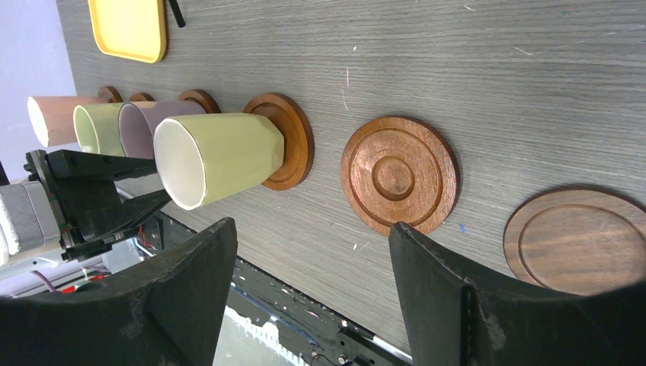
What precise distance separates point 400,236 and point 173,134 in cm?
22.9

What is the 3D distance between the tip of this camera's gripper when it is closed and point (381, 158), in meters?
0.161

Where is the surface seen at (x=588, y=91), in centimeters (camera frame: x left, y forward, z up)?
(-16.6, 20.1, 5.9)

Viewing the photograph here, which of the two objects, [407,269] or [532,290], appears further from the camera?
[407,269]

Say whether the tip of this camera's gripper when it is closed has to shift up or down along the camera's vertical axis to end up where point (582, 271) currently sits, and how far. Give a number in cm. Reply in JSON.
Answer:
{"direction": "down", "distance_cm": 3.9}

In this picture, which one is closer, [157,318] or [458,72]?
[157,318]

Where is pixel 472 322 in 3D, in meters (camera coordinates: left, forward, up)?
(-0.033, 0.070, -0.029)

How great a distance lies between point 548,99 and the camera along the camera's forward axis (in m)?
0.214

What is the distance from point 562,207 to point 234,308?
0.478 m

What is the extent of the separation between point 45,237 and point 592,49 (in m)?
0.394

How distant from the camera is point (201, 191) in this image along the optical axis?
28.0 centimetres

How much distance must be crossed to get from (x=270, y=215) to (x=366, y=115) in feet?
0.626

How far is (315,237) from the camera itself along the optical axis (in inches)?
15.08

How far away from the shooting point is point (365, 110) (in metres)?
0.299

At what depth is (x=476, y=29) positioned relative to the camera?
0.751ft

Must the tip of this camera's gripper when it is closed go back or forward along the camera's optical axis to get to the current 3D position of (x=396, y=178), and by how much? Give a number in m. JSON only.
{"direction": "forward", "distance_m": 0.141}

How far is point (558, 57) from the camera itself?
20.5 cm

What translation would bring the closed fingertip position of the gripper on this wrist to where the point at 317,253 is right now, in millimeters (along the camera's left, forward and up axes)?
(-1, 239, -60)

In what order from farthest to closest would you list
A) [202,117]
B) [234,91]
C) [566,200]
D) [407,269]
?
[234,91] → [202,117] → [566,200] → [407,269]

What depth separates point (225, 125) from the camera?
30.2 cm

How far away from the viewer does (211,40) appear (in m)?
0.404

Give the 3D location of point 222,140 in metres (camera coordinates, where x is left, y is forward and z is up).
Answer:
(0.084, 0.287, 0.040)

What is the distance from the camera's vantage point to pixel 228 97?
1.351 feet

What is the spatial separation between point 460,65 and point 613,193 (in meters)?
0.129

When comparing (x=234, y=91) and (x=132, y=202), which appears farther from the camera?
(x=234, y=91)

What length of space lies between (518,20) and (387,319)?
290 mm

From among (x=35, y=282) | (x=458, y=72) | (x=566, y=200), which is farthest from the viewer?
(x=35, y=282)
